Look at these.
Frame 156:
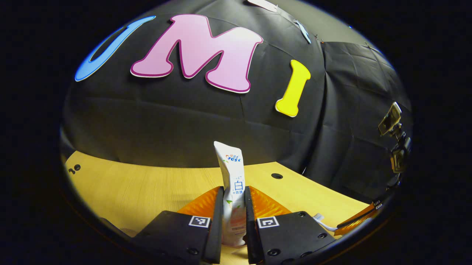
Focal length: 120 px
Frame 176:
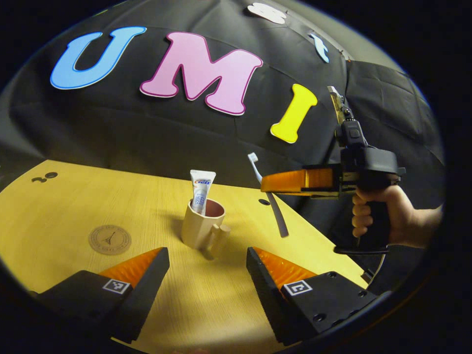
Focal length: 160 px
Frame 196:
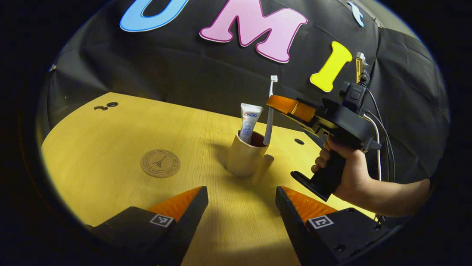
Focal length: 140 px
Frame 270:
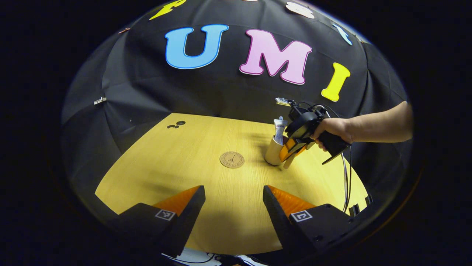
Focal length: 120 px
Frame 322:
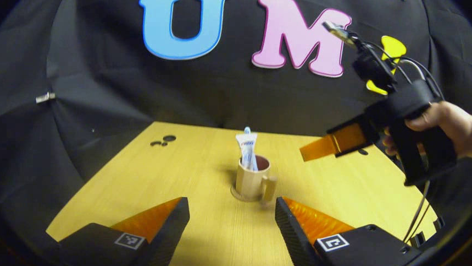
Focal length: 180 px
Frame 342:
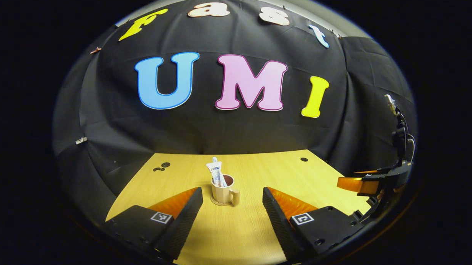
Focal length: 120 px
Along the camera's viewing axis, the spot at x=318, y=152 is 32.0 in out.
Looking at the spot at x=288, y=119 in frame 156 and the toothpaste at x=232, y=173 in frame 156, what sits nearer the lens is the toothpaste at x=232, y=173 in frame 156.
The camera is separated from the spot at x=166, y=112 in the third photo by 18.2 in.
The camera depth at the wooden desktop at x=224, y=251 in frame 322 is 10.5 in.
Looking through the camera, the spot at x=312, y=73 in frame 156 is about 18.9 in away.
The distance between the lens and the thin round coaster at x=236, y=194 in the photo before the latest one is 16.6 in.
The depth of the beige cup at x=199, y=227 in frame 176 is 9.8 in.
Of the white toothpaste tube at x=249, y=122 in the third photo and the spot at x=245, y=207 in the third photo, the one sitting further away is the white toothpaste tube at x=249, y=122 in the third photo.
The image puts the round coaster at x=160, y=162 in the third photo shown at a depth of 10.1 in.
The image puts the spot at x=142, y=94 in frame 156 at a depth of 8.7 in.
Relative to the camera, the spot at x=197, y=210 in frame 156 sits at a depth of 3.1 in.
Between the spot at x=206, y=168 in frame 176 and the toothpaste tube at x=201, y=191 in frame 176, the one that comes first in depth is the toothpaste tube at x=201, y=191 in frame 176.
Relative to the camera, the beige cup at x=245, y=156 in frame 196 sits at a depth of 10.6 in.
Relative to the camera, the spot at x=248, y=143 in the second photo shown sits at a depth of 23.6 in.
